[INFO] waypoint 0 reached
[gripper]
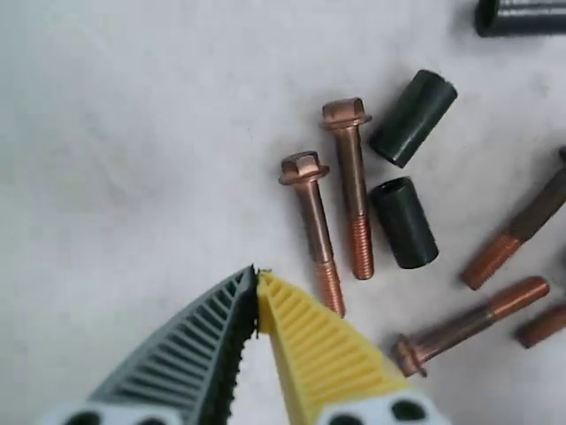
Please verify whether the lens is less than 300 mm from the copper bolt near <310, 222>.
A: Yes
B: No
A
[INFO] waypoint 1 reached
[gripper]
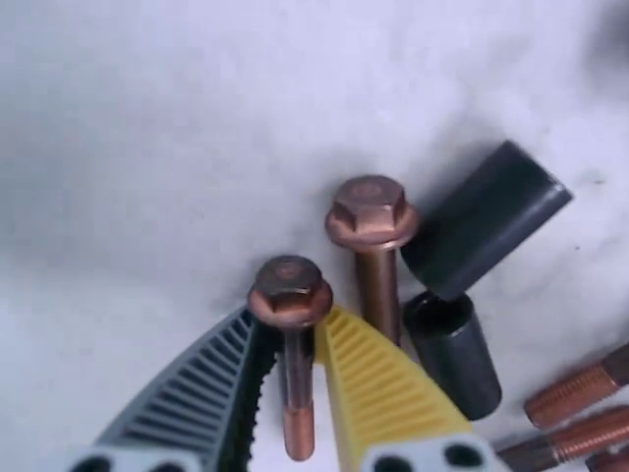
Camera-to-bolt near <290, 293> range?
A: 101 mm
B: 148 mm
A
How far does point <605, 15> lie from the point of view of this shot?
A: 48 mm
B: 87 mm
B
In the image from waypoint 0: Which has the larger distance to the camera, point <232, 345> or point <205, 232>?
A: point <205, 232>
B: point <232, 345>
A
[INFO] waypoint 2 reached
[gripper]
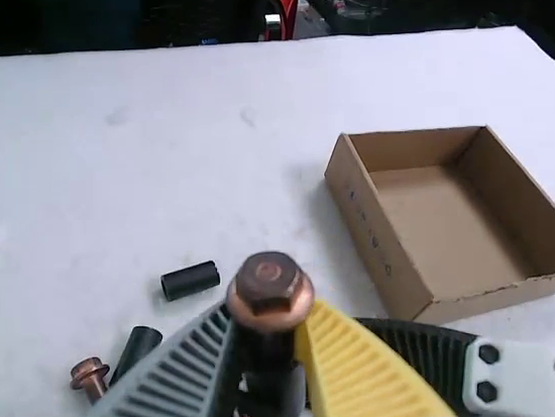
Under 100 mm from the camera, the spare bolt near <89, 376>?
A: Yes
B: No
B
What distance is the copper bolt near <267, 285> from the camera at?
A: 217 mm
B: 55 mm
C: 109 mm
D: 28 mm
C
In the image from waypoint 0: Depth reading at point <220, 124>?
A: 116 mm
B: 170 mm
B
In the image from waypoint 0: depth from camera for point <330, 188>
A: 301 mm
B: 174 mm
B
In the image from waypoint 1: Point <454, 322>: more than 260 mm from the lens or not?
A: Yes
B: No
B
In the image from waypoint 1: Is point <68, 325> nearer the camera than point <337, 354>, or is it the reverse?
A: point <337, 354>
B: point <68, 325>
A
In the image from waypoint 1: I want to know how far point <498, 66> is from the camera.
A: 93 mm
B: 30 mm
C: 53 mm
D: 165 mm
A
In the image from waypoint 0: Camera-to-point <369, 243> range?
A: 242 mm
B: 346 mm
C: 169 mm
C
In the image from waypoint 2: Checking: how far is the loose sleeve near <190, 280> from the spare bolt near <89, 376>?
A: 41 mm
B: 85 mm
B
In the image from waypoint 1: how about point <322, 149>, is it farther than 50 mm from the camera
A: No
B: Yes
B
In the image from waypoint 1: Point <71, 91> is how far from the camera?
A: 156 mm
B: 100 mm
B
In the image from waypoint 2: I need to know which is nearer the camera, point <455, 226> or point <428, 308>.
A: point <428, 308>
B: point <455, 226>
A
